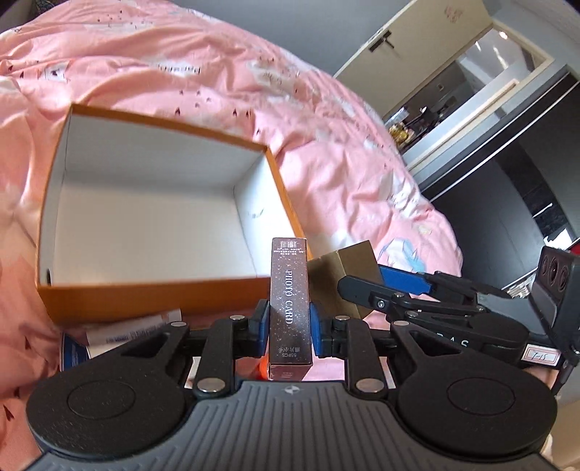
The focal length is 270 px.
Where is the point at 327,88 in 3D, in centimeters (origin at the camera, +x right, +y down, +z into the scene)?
(18.2, -76.1, 117.7)

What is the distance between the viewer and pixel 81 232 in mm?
259

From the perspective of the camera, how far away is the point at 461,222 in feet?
5.797

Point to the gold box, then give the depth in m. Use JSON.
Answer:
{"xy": [343, 266], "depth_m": 0.201}

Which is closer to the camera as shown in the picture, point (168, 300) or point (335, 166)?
point (168, 300)

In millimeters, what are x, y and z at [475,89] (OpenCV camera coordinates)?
(3513, -2907, 3631)

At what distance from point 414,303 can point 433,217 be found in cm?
61.4

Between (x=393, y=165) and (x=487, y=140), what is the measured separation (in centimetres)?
164.4

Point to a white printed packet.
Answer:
[134,330]

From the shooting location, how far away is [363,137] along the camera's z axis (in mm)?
1039

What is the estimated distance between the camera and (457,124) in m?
2.626

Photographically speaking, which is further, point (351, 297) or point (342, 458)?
point (351, 297)

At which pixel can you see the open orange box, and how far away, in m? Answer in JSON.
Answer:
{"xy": [152, 301], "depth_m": 0.220}

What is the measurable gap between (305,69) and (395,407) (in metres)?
1.392

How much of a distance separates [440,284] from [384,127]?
141.8cm

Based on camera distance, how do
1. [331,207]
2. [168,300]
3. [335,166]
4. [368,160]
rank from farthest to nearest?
1. [368,160]
2. [335,166]
3. [331,207]
4. [168,300]

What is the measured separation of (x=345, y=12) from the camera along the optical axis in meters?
1.508

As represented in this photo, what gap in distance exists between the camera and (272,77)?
75.7 centimetres

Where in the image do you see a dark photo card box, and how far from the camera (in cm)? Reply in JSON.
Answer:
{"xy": [290, 301], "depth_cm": 14.3}

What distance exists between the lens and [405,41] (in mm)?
1674

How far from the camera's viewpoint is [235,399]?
0.180ft
